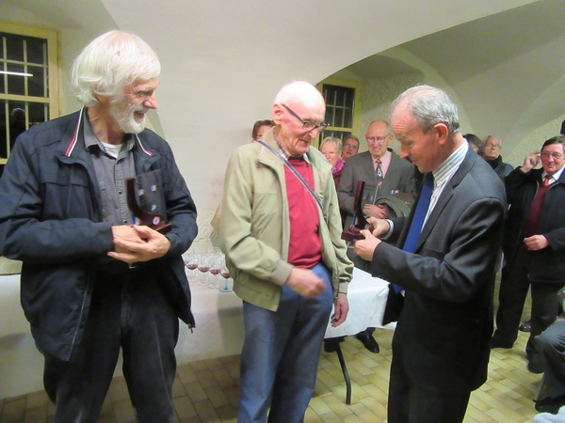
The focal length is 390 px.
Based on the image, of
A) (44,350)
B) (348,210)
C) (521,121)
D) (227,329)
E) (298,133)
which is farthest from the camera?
(521,121)

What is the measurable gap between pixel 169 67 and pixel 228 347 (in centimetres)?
205

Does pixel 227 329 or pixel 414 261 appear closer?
pixel 414 261

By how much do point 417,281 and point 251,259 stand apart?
22.3 inches

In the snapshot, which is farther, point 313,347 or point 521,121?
point 521,121

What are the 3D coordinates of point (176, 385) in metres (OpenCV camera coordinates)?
(-0.67, 1.11, 2.44)

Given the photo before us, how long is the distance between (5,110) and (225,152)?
2065 mm

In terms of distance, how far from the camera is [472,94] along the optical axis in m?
5.55

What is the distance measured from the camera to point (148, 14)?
2.53 m

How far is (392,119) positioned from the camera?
1319mm

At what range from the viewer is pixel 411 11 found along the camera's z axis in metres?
3.19

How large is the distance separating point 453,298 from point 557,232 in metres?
2.24

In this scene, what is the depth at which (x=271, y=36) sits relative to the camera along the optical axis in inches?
116

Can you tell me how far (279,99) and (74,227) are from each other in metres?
0.87

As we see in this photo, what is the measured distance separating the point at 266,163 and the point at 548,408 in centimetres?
229

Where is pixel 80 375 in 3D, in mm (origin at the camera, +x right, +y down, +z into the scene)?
(-634, 516, 1211)

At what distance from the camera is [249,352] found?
5.05 ft

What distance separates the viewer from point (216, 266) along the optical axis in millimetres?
2229

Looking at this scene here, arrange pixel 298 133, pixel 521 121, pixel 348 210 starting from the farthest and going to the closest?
pixel 521 121 > pixel 348 210 > pixel 298 133

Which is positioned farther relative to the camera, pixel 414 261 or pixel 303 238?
pixel 303 238

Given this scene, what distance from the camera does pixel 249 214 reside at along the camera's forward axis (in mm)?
1459

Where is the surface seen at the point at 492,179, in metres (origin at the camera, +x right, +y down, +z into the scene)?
(0.65, -0.10, 1.21)

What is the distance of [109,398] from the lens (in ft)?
7.43
